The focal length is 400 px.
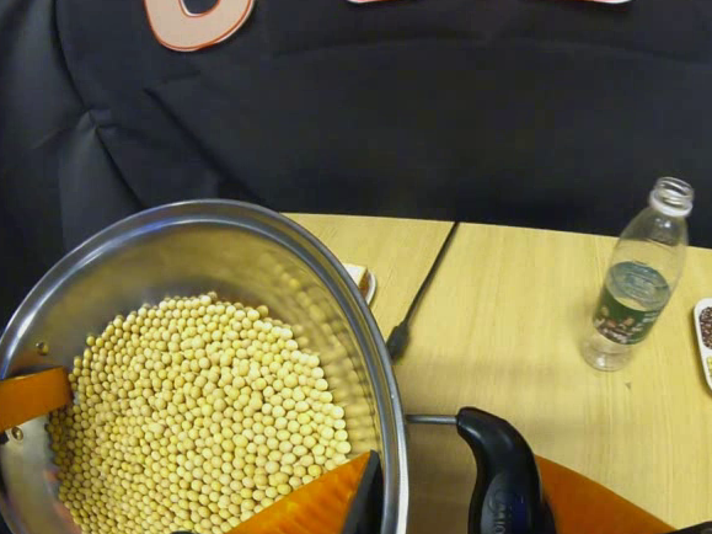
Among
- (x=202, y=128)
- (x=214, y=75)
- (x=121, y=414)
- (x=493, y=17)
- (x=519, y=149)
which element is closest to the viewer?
(x=121, y=414)

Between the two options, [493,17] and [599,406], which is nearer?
[599,406]

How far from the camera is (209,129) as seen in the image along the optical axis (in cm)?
73.0

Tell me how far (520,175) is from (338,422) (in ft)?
1.718

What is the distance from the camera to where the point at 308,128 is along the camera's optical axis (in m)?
0.648

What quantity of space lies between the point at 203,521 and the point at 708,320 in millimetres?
519

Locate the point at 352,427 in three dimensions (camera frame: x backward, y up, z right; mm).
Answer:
(-162, -80, -4)

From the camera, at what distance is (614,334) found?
29.3 cm

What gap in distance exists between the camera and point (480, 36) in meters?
0.423

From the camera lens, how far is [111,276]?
0.710 feet

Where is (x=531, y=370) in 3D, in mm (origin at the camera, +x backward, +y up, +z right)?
(-362, -122, 177)

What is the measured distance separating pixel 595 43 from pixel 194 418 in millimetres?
594

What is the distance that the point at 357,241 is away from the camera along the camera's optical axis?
0.602m

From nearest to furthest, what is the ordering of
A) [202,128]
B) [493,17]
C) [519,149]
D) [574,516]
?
[574,516], [493,17], [519,149], [202,128]

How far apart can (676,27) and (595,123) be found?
0.212m

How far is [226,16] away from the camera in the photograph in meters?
0.510

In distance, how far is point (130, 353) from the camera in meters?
0.217

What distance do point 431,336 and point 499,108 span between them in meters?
0.369

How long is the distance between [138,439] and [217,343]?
0.083 meters

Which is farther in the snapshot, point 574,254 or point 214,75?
point 214,75

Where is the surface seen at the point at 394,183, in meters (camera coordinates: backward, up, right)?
(-0.666, 0.163, 0.062)

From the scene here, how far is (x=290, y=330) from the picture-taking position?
206 millimetres

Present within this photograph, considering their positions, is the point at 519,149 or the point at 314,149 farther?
the point at 314,149
